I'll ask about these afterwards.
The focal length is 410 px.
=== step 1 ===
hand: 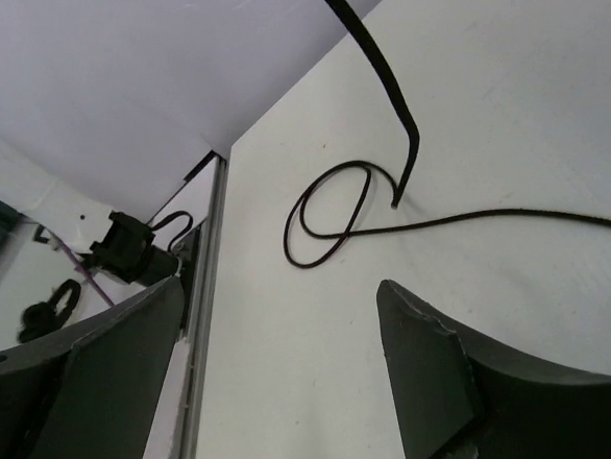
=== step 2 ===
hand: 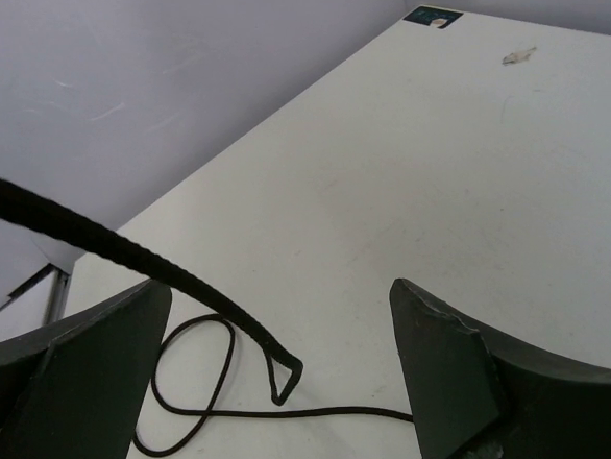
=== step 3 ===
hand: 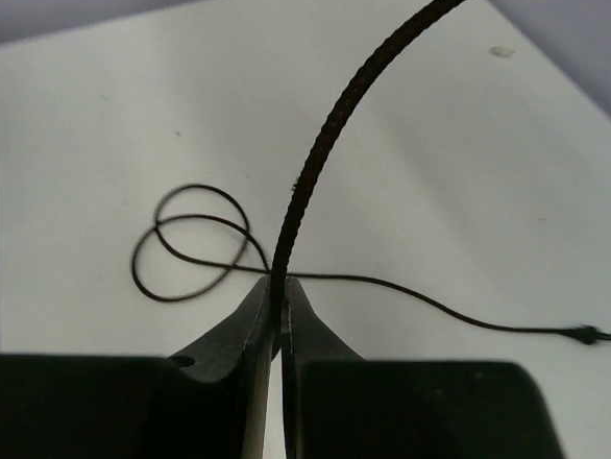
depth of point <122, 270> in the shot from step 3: 38.7 cm
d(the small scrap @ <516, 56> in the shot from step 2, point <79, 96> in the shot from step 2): 56.4 cm
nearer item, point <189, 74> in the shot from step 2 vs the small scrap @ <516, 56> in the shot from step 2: the small scrap @ <516, 56> in the shot from step 2
